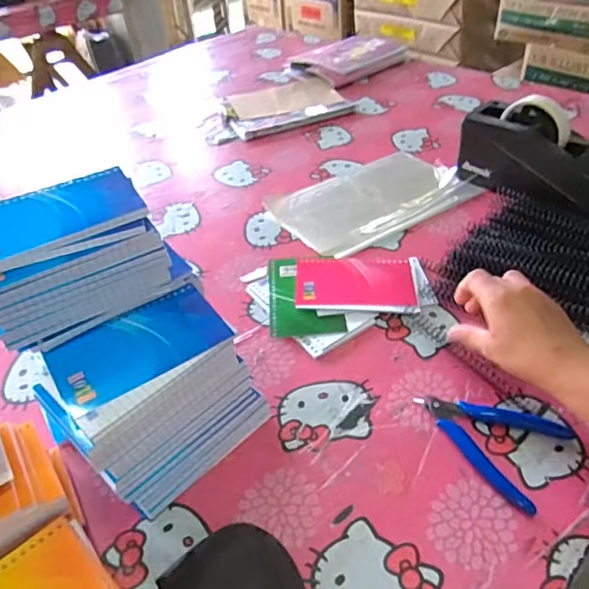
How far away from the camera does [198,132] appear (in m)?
0.938

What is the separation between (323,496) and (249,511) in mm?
59

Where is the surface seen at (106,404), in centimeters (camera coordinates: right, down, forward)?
(-13.3, 7.8, 37.3)

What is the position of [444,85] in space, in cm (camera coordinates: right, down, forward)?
(28.9, -40.2, 101.9)

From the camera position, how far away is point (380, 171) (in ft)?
2.556

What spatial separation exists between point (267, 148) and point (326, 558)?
65.1 centimetres

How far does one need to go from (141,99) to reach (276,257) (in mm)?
665

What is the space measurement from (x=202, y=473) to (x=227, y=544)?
7.6 centimetres

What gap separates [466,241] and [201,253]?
0.321 meters

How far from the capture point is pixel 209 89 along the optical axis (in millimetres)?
1109

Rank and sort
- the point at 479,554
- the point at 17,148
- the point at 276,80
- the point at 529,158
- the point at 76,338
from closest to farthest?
the point at 479,554 < the point at 76,338 < the point at 529,158 < the point at 17,148 < the point at 276,80

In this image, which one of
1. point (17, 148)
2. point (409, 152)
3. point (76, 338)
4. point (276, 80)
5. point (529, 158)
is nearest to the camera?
point (76, 338)

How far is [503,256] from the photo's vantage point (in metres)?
0.589

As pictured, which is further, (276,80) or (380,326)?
(276,80)

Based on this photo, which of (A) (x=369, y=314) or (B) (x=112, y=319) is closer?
(B) (x=112, y=319)

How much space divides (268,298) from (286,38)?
98.2 cm

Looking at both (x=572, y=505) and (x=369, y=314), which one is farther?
(x=369, y=314)

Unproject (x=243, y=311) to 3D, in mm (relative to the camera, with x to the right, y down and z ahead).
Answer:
(-56, 19, 580)

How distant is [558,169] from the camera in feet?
2.122

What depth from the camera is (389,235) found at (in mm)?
663

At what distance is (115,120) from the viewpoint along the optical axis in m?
1.030

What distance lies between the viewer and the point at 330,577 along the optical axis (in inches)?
14.77

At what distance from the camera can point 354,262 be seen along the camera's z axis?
2.025 feet
